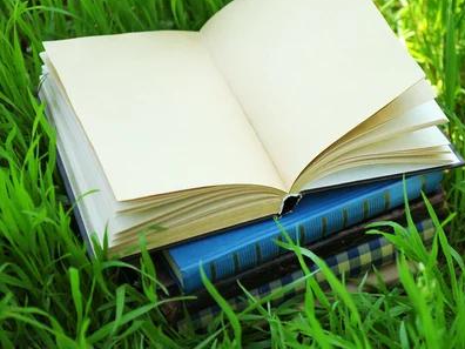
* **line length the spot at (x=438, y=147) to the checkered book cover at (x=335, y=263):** 4.4 inches
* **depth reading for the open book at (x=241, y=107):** 38.4 inches
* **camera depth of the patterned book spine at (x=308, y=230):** 36.4 inches
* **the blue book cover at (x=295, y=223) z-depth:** 36.1 inches
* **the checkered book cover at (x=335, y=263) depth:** 37.4 inches
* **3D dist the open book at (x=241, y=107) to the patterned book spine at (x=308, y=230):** 4.4 inches
